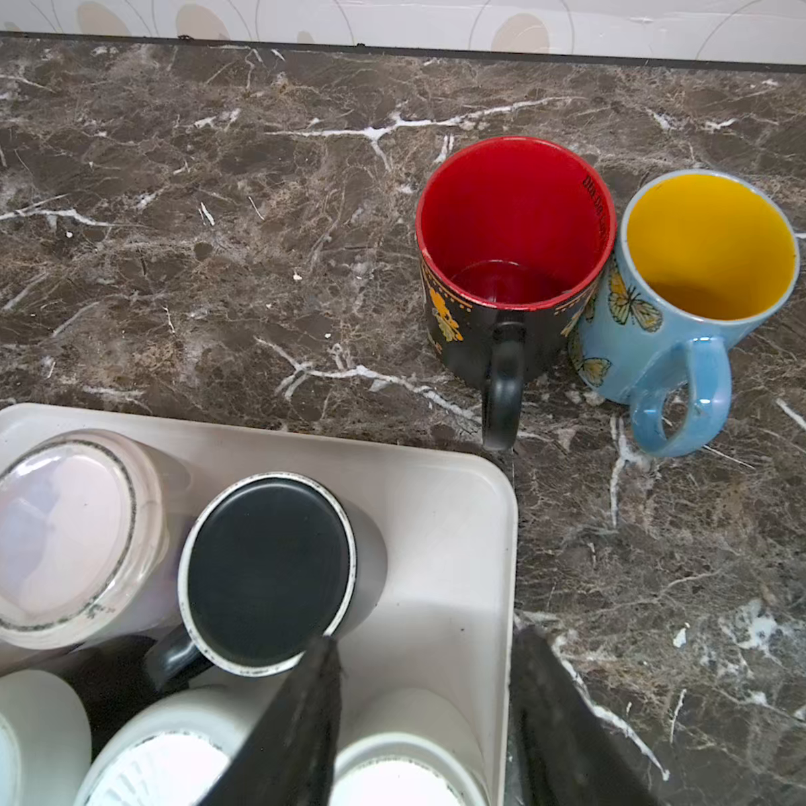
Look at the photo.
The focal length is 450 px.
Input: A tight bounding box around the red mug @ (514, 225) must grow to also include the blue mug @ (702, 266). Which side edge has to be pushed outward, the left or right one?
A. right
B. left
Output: A. right
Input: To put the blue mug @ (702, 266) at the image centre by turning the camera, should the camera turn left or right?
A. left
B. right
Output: B. right
